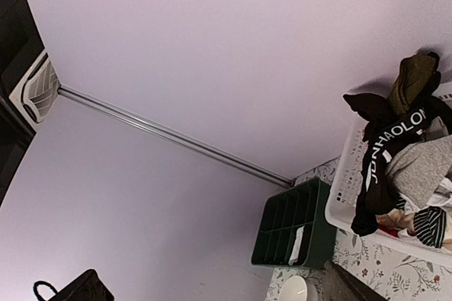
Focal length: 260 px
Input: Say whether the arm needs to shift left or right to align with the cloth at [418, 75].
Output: Right.
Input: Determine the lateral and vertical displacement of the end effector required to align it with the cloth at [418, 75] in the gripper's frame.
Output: Right by 325mm and up by 67mm.
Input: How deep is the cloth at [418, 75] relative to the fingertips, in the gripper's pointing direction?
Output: 259mm.
